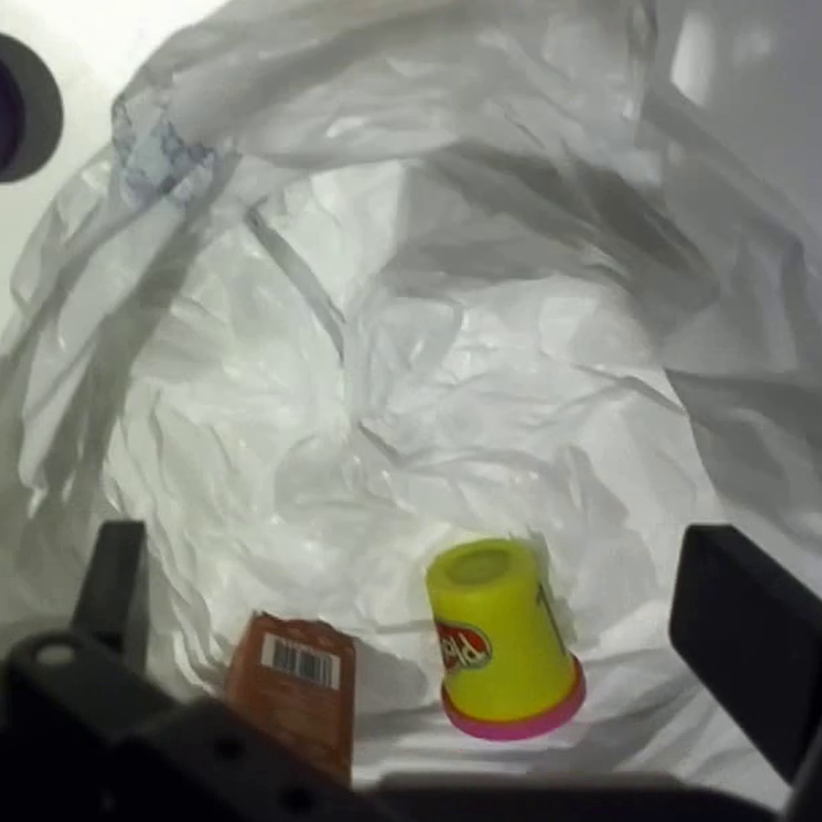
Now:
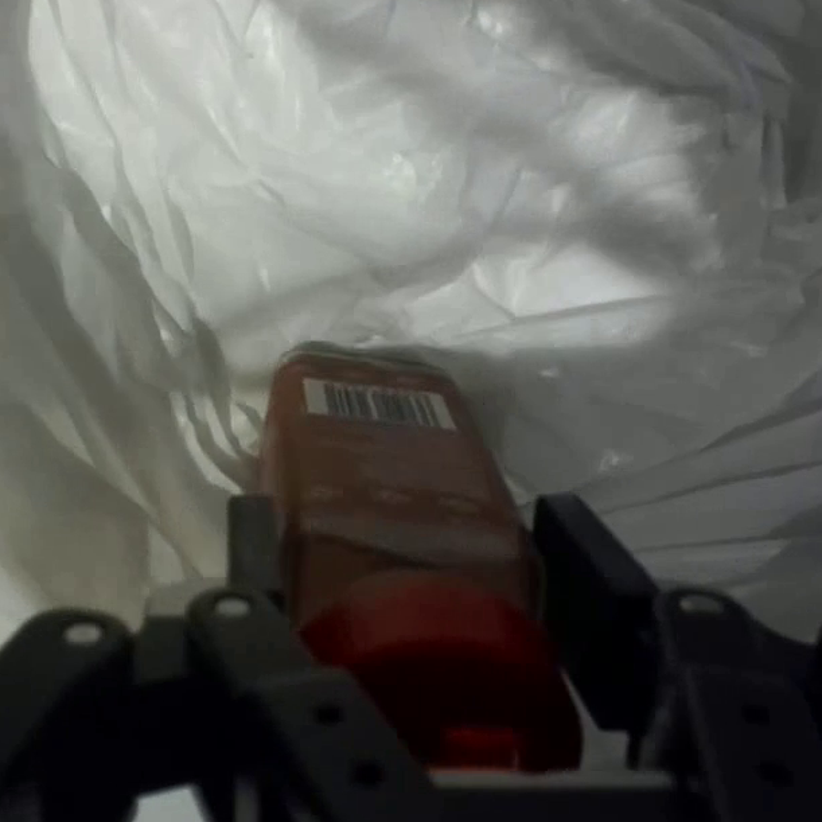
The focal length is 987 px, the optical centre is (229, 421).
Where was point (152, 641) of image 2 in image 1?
on the gripper
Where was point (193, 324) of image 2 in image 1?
[184, 601]
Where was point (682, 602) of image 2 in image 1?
on the gripper
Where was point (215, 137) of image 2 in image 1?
[212, 512]
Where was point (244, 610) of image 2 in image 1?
on the gripper
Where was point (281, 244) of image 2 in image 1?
[242, 569]
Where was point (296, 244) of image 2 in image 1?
[251, 571]
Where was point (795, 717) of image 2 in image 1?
on the gripper
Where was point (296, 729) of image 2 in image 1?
on the gripper
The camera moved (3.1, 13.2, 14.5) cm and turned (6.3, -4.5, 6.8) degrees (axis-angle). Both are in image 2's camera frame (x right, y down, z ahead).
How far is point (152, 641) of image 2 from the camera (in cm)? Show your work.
Same point in image 1: it moves with the camera, so can't triangulate
Depth ≈ 12.6 cm
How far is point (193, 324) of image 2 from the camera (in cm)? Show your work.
Same point in image 1: (184, 601)
Lens distortion: small
With the camera's turn undone = (184, 601) rotated by (-6.3, 4.5, -6.8) degrees = (290, 715)
Shift in y = 715 − 324 = 391 px
Pixels from centre = 715 − 421 = 294 px
Depth = (focal length × move down − pixels from centre × move ahead) ÷ shift = (987 × 13.2 − 294 × 14.5) ÷ 391 = (13028.4 − 4263) ÷ 391 = 8765.4 ÷ 391 = 22.4 cm
